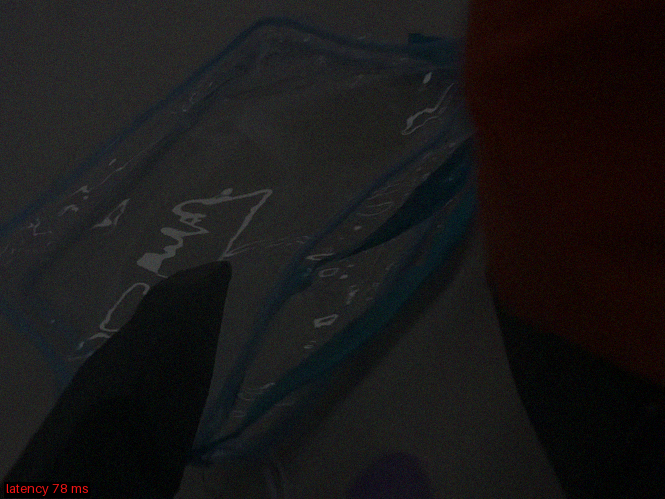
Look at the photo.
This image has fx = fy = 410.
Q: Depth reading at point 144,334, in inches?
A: about 2.5 inches
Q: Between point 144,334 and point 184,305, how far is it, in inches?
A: about 0.4 inches
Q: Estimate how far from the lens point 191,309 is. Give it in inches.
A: about 3.0 inches
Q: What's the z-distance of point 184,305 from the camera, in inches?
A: about 2.8 inches
